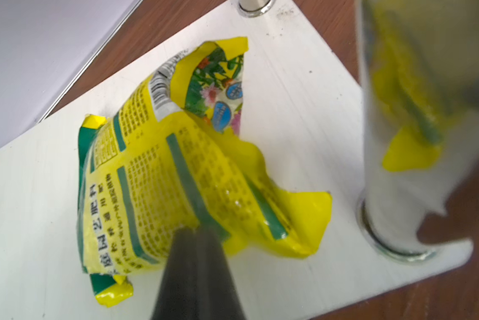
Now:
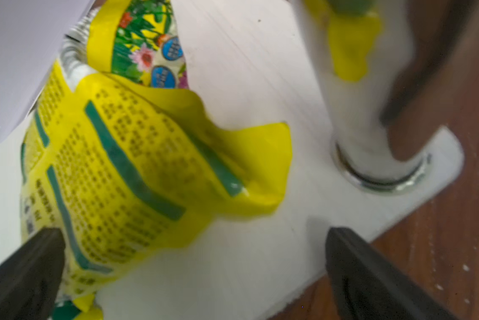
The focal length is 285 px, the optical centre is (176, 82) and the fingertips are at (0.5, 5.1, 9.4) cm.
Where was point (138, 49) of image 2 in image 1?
[207, 86]
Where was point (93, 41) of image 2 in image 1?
[176, 77]
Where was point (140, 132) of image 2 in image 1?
[210, 169]
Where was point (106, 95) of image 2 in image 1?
[187, 133]
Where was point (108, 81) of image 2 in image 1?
[189, 121]
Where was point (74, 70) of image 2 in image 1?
[163, 105]
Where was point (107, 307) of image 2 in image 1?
[137, 285]
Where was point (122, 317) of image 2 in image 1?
[148, 296]
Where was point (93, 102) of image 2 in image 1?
[175, 135]
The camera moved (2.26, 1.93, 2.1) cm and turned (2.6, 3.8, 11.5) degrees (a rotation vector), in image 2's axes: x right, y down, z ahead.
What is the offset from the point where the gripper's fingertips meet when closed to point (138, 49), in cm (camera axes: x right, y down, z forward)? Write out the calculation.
Match in image 1: (207, 86)
Lens distortion: small
Without the rotation = (207, 86) rotated by (-2.6, -3.8, -11.5) degrees = (190, 94)
Disparity in x = 190 - 138 = 52 px
Pixels from centre = 190 - 176 = 14 px
Depth = (focal length × move right - pixels from centre × move ahead) / disparity = (285 × 2.26 - 14 × 2.1) / 52 = (644.1 - 29.4) / 52 = 614.7 / 52 = 11.8 cm
Right of the camera = (x - centre x) × depth / focal length = (138 - 176) × 11.8 / 285 = -1.6 cm
Down from the camera = (y - centre y) × depth / focal length = (49 - 82) × 11.8 / 285 = -1.4 cm
Offset = (right, down, depth) - fingertips = (-1.6, -1.4, 11.8) - (0.5, 5.1, 9.4) = (-2.1, -6.5, 2.4) cm
Would the fingertips close on that exact spot? no
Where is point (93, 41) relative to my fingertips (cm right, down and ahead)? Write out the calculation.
Match in image 1: (176, 77)
Lens distortion: small
Without the rotation = (176, 77) rotated by (-2.6, -3.8, -11.5) degrees = (157, 92)
Disparity in x = 157 - 93 = 64 px
Pixels from centre = 157 - 176 = -19 px
Depth = (focal length × move right - pixels from centre × move ahead) / disparity = (285 × 2.26 - (-19) × 2.1) / 64 = (644.1 - (-39.9)) / 64 = 684 / 64 = 10.7 cm
Right of the camera = (x - centre x) × depth / focal length = (93 - 176) × 10.7 / 285 = -3.1 cm
Down from the camera = (y - centre y) × depth / focal length = (41 - 82) × 10.7 / 285 = -1.5 cm
Offset = (right, down, depth) - fingertips = (-3.1, -1.5, 10.7) - (0.5, 5.1, 9.4) = (-3.6, -6.6, 1.3) cm
Would the fingertips close on that exact spot? no
